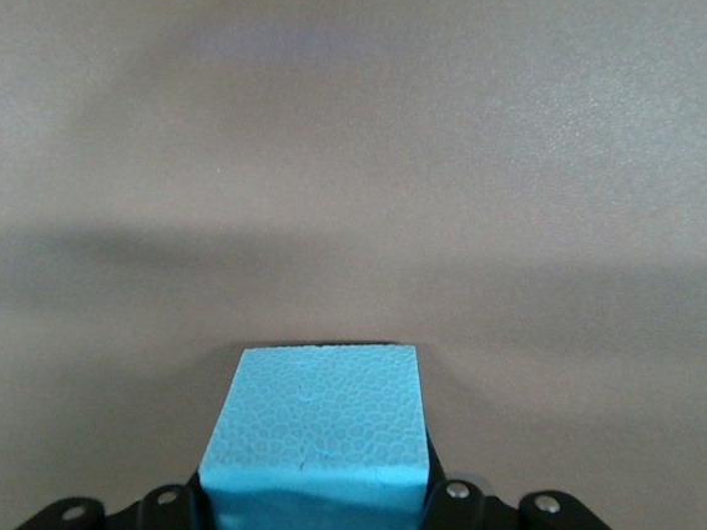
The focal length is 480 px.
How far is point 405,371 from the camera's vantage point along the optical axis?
154mm

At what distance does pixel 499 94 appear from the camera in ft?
0.532

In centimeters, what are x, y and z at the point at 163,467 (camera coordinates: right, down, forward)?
(-7.7, 8.2, 19.5)

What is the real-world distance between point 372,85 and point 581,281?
101 mm

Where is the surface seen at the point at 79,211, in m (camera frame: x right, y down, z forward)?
(-0.103, -0.020, 0.181)

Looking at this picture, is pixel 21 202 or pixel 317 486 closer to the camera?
pixel 317 486

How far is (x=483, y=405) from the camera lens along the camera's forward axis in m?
0.180

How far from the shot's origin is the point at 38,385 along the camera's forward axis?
0.637ft

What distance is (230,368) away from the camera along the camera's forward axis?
0.609 ft

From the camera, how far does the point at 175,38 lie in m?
0.168

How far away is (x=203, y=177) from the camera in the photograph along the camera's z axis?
175mm

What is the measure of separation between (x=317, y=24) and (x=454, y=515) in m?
0.152

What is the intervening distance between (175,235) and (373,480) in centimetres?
11.4

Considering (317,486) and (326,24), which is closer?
(317,486)

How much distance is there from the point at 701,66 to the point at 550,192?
62 millimetres

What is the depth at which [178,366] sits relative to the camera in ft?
0.615

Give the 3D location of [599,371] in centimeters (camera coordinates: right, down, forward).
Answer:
(9.0, 3.9, 17.4)

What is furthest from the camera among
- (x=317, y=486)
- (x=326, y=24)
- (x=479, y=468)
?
(x=479, y=468)

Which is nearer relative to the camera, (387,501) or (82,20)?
(387,501)

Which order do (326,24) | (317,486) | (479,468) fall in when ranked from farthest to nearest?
(479,468), (326,24), (317,486)

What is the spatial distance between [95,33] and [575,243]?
7.27 inches

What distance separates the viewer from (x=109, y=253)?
18.2 centimetres

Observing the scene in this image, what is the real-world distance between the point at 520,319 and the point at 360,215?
69 mm
